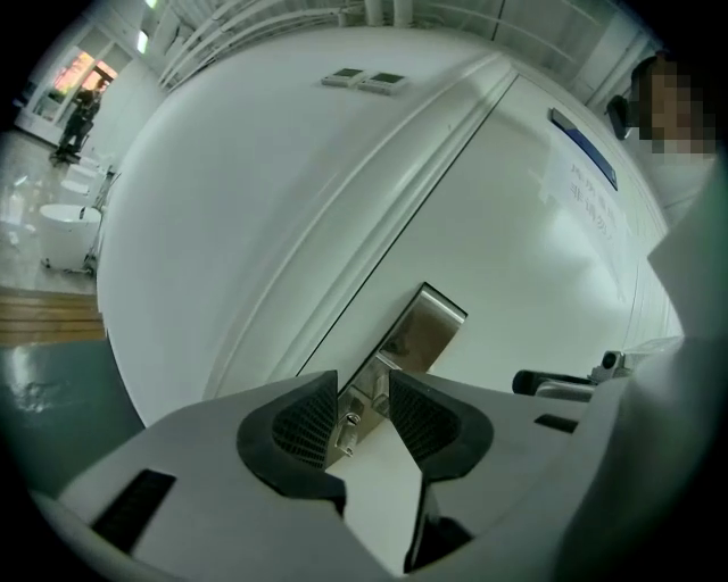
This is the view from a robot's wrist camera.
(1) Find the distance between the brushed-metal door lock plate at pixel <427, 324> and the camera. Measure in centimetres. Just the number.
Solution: 19.0
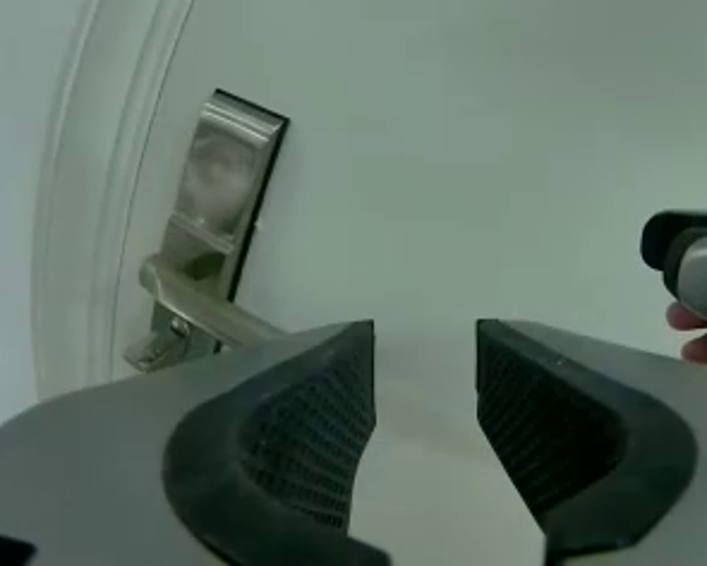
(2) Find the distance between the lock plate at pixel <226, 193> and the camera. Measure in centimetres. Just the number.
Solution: 25.8
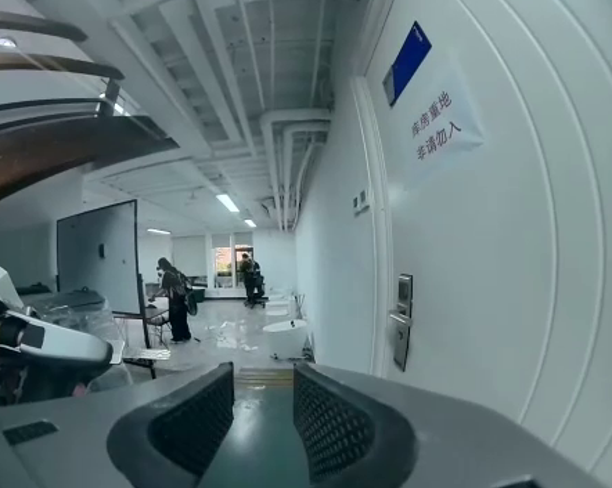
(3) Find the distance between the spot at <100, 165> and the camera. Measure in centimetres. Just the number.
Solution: 156.3
